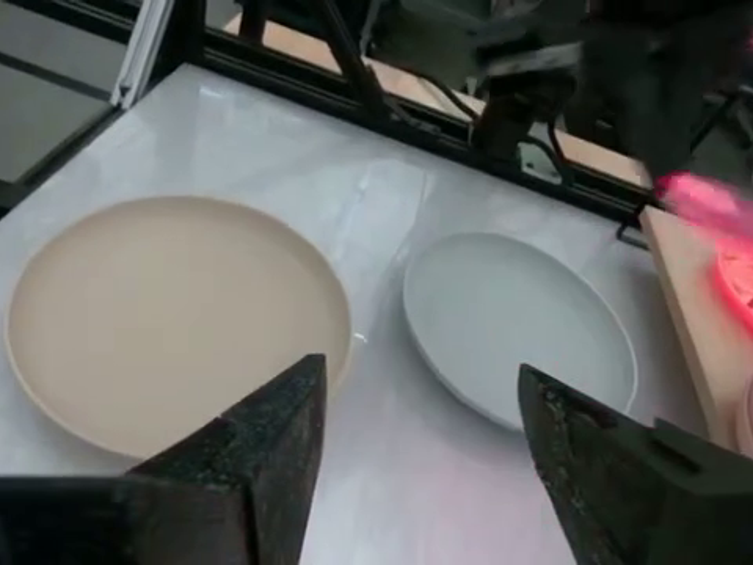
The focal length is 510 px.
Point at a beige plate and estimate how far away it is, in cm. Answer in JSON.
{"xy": [178, 298], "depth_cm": 33.3}
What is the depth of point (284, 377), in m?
0.094
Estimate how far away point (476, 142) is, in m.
0.553
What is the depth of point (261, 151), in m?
0.470
